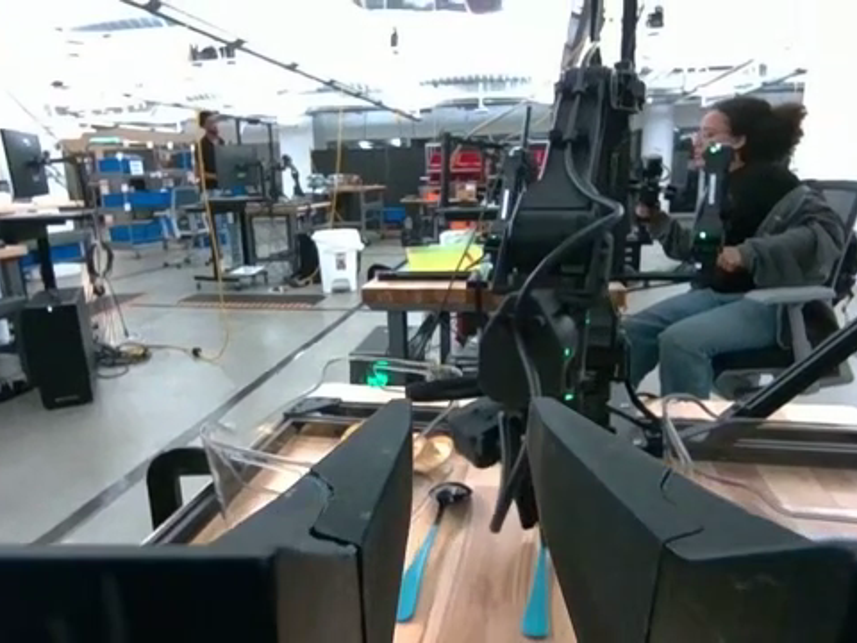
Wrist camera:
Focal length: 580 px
| remaining stroke from the gripper tips to the teal handle @ (536, 615) | 232 millimetres. |
| fingertip centering move for the teal handle @ (536, 615) | 73 millimetres to the right, then 292 millimetres down. |
